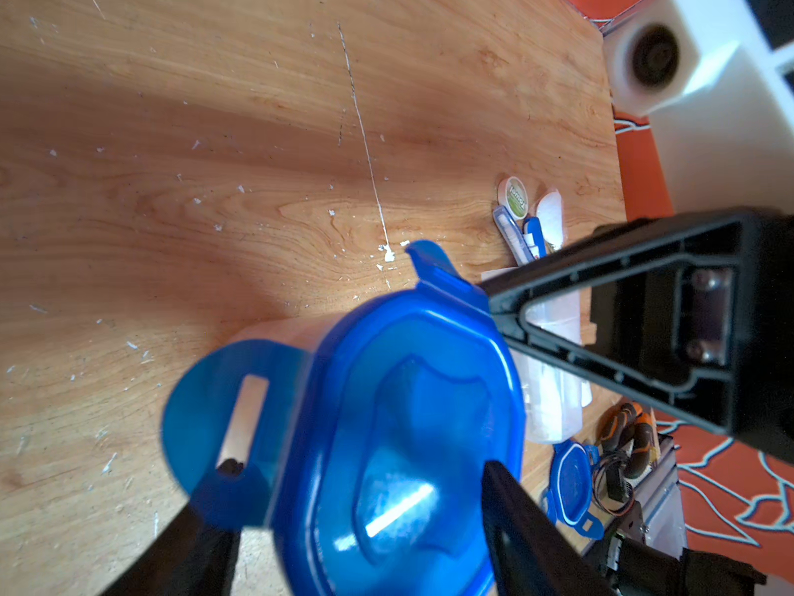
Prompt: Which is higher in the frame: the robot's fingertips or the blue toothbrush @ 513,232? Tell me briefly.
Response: In the frame, the blue toothbrush @ 513,232 appears higher than the robot's fingertips.

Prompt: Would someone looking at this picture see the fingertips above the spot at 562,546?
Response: Yes.

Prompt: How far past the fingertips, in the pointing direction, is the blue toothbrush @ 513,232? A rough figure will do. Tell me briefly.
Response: Looks like 278 millimeters.

